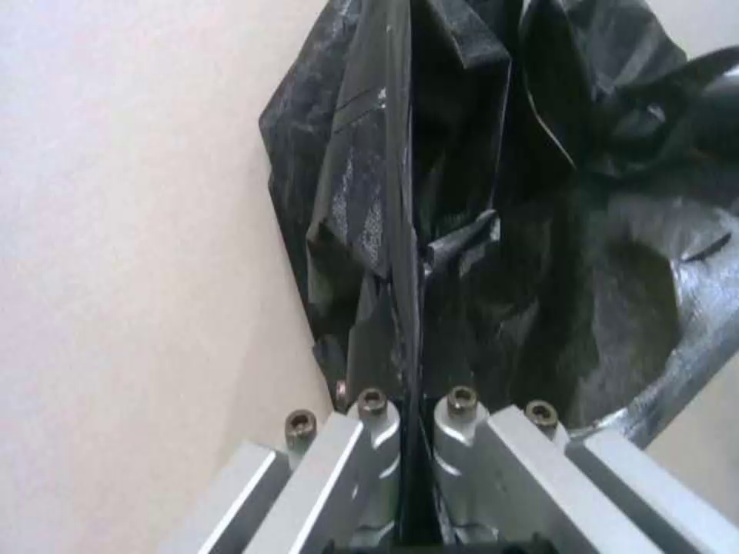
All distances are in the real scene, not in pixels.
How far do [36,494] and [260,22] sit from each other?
28.9cm

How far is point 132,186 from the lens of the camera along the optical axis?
0.240m

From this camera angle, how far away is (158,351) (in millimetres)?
265

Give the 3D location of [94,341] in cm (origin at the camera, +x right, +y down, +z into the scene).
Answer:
(-18.5, 2.9, 25.1)

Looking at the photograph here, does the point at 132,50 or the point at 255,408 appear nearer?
the point at 132,50

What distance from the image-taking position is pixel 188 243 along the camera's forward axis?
10.08 inches

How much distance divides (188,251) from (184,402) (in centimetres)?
8.7

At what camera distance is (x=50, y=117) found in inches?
8.62

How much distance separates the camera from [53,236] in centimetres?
23.1

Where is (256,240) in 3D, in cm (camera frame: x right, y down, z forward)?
(-8.1, -2.3, 26.9)

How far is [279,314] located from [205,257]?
6.1 centimetres

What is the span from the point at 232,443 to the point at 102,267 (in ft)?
0.439

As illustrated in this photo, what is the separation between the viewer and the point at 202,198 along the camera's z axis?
253 millimetres

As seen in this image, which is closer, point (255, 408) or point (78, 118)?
point (78, 118)

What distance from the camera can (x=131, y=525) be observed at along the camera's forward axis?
28.8cm

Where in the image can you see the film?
(500, 231)

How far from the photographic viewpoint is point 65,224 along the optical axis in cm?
23.2
